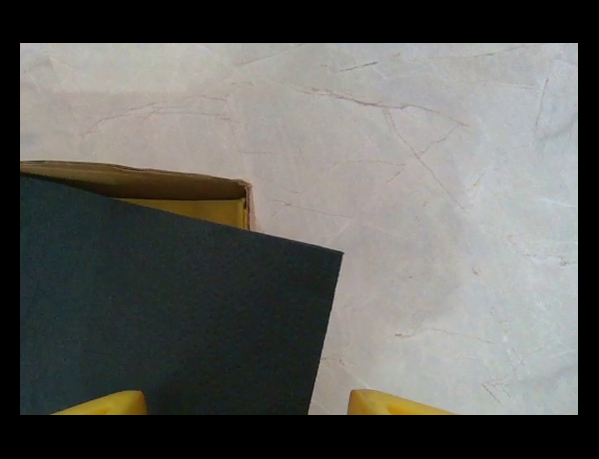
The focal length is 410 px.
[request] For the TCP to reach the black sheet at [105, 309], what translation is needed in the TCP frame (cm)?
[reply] Left: 3.6 centimeters, up: 1.6 centimeters and forward: 1.9 centimeters.
